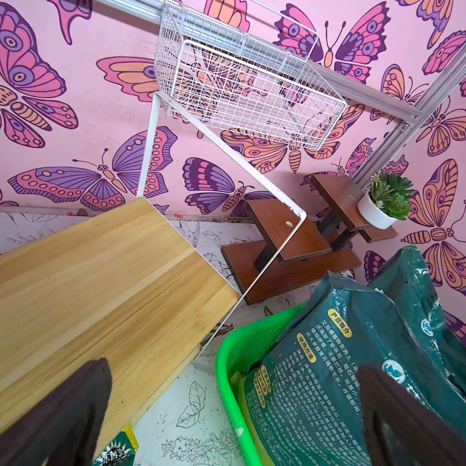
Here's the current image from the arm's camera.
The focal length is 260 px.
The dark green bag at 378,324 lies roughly 20.8 centimeters from the fingertips.
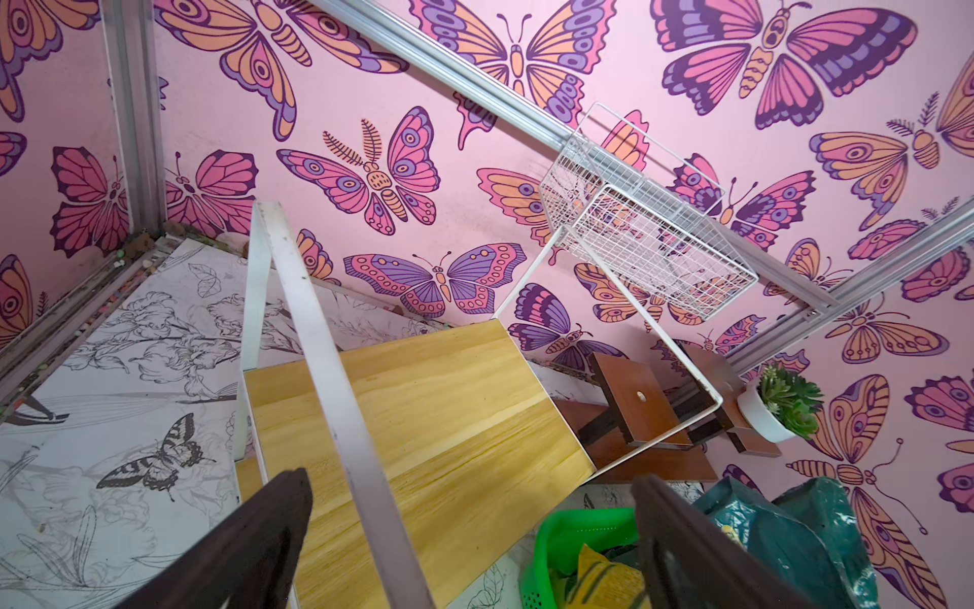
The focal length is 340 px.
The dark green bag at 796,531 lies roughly 31.9 centimeters from the fingertips.
